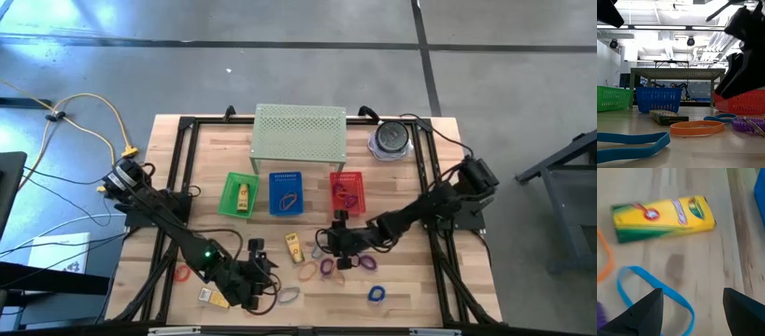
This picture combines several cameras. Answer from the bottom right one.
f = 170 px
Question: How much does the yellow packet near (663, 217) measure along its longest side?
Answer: About 9.7 cm.

